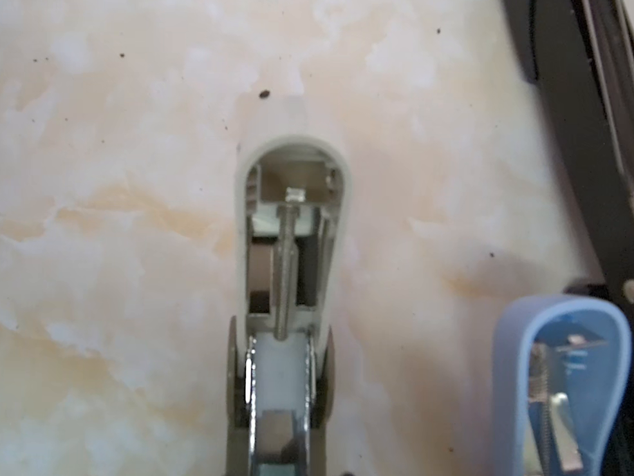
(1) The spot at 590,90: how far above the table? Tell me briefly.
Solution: It's 1.0 inches up.
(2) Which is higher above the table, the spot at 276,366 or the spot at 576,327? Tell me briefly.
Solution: It's the spot at 576,327.
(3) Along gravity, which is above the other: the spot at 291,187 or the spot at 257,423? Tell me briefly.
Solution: It's the spot at 291,187.
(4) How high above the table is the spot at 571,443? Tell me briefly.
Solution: It's 0.9 inches up.
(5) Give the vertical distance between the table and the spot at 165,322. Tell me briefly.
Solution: Its height is 0.0 inches.
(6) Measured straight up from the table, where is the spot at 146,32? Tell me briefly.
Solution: It's 0.0 inches up.
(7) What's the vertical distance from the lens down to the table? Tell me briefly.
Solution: It's 5.3 inches up.
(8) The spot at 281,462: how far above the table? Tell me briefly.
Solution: It's 0.7 inches up.
